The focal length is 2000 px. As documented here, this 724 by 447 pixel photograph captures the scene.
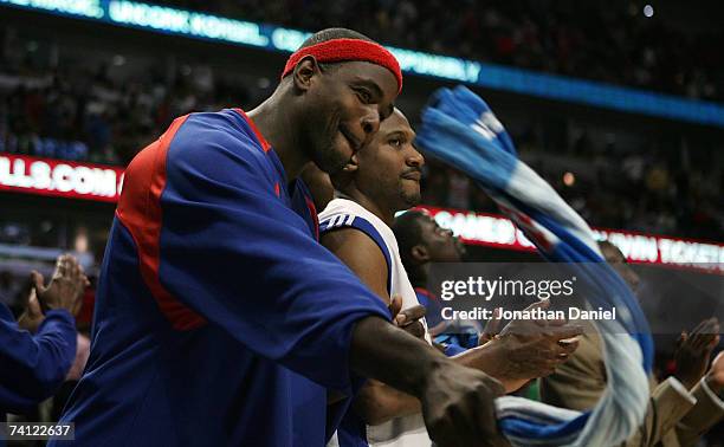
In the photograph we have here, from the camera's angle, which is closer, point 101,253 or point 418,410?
point 418,410

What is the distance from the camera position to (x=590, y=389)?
349 cm

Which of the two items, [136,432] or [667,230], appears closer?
[136,432]

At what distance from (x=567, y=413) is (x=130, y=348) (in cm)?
104

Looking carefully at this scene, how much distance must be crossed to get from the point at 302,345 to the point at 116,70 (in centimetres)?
3581

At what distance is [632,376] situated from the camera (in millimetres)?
2531

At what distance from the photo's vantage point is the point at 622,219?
35656mm

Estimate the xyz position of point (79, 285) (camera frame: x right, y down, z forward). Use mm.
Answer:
(-947, 208, 6703)

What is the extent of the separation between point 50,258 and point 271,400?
22.5 metres

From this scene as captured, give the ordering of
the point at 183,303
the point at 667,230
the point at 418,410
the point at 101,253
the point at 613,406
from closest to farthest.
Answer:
the point at 613,406
the point at 183,303
the point at 418,410
the point at 101,253
the point at 667,230

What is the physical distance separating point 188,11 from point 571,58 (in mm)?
11551

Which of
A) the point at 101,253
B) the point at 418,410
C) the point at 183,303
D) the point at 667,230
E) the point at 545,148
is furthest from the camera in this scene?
the point at 545,148

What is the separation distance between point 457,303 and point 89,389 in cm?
107

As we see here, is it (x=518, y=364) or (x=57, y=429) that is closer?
(x=57, y=429)

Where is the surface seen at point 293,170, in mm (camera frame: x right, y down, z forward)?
(-133, -103, 3906)

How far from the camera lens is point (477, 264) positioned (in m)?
3.85

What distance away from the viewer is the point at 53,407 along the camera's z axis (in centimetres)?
966

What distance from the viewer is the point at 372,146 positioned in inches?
238

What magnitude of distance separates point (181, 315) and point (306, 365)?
0.64 meters

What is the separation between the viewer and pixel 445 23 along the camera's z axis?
41.0 metres

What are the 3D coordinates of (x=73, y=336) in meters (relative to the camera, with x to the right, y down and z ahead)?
(-0.91, 0.36, 6.32)

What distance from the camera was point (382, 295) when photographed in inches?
192

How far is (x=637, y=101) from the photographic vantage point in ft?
139
